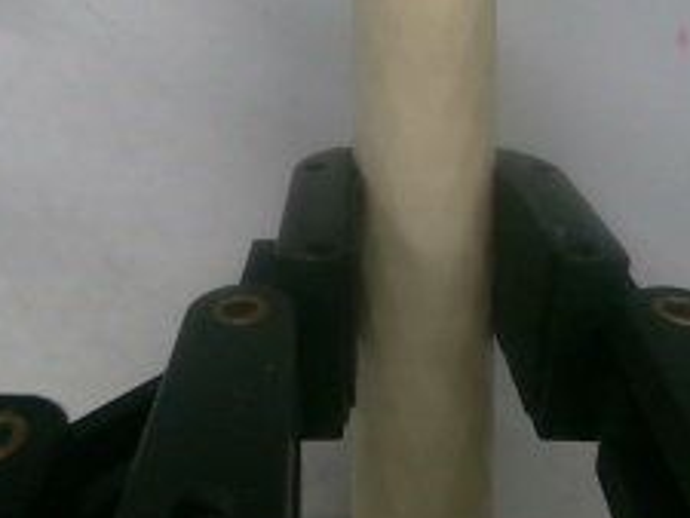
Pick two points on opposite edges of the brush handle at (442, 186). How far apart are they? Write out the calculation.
True size ~ 1.7 cm
Opposite edges: (366, 186), (489, 186)
Size in the image = 489 - 366 = 123 px
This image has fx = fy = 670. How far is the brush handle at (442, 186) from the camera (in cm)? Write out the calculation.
Distance from the camera = focal length * true size / size in the image = 670 * 1.7 / 123 = 9.3 cm
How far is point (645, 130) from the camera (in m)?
0.153
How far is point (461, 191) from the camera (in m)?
0.091
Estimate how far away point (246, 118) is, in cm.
15.0
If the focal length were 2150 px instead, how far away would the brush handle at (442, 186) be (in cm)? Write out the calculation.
Distance from the camera = focal length * true size / size in the image = 2150 * 1.7 / 123 = 29.7 cm
